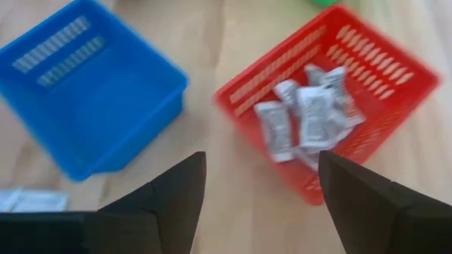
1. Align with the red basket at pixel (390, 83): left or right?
right
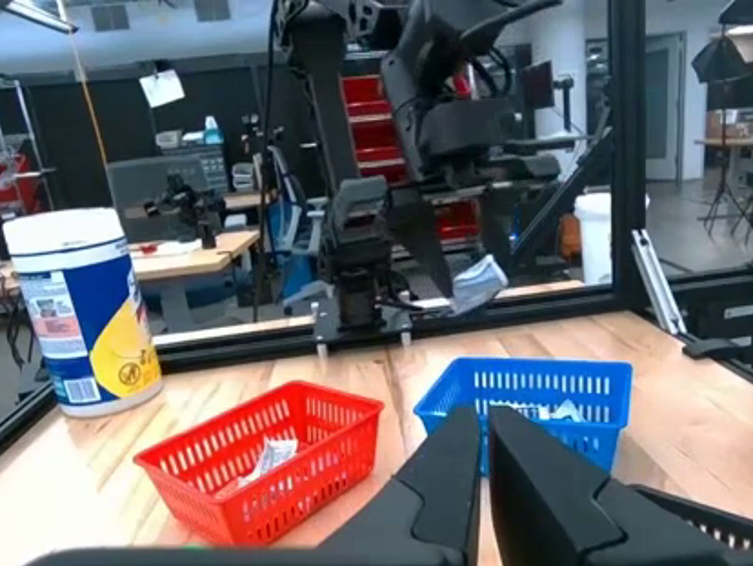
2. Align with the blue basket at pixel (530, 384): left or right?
right
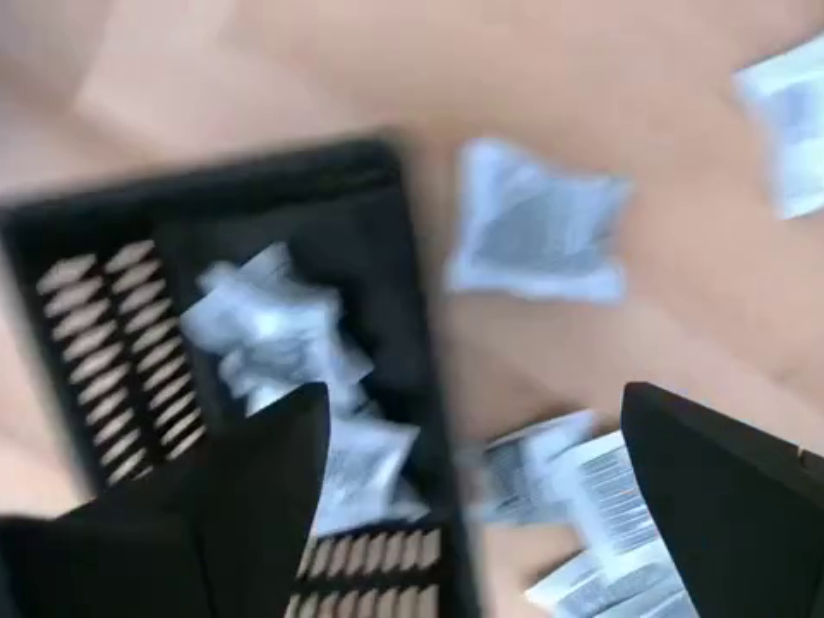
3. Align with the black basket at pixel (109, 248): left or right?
left
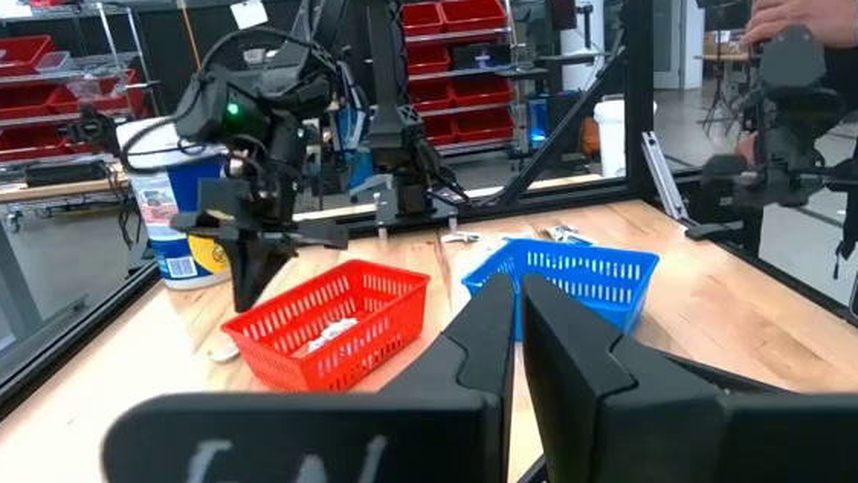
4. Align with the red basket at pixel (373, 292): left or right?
left
